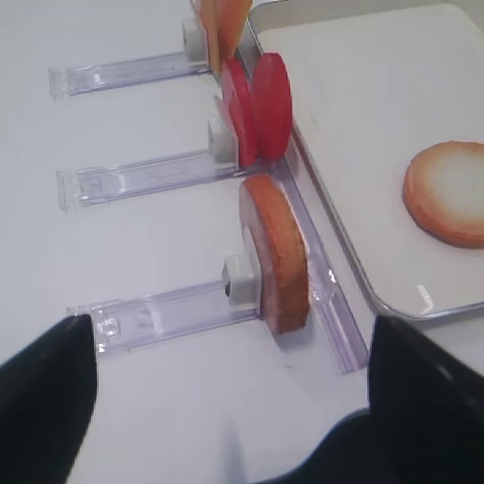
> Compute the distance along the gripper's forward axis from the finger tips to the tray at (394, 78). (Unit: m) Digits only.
0.388
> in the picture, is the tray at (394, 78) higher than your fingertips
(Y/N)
Y.
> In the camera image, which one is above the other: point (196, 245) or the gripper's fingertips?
Point (196, 245).
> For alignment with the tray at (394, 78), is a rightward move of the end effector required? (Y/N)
Y.
